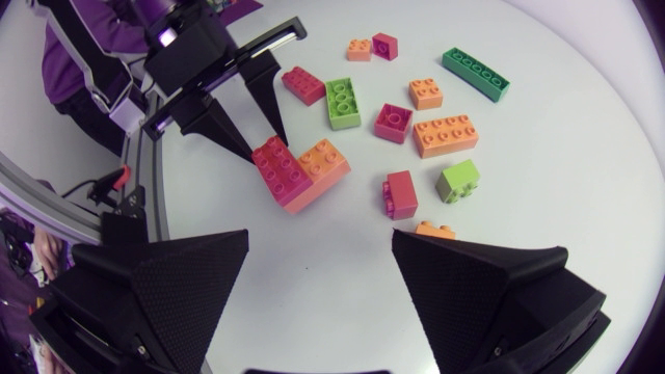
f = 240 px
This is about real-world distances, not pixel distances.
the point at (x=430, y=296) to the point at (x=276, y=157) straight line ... 15.7 cm
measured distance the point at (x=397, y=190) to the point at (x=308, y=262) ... 9.8 cm
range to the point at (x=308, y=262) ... 19.9 cm
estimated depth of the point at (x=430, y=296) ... 7.5 cm
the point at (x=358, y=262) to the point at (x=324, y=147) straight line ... 10.1 cm
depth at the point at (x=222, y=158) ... 28.1 cm
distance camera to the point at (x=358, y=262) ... 19.0 cm
